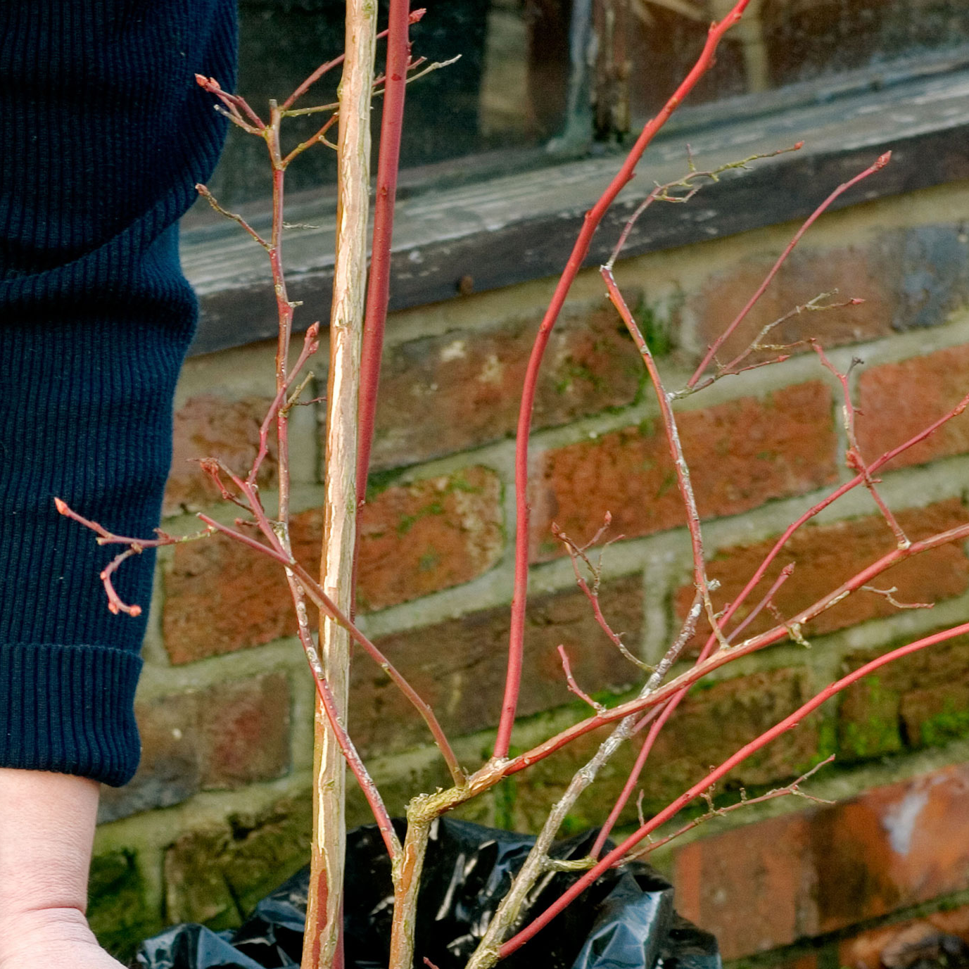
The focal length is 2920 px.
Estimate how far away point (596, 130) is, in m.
1.951
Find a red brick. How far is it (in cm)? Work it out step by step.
Position in the image: (390, 564)
Edge pixels: (163, 618), (498, 511)
Apparent size = √((498 - 163)² + (618 - 511)²) = 352 px
True size ≈ 22.1 cm
Depth = focal length · true size / apparent size = 2920 · 22.1 / 352 = 183.3 cm
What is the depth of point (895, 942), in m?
2.189
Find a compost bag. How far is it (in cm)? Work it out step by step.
Position in the image: (454, 922)
Edge pixels: (145, 943), (713, 938)
Apparent size = √((713 - 145)² + (943 - 938)²) = 568 px
True size ≈ 28.0 cm
Depth = focal length · true size / apparent size = 2920 · 28.0 / 568 = 143.9 cm
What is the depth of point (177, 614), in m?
1.776
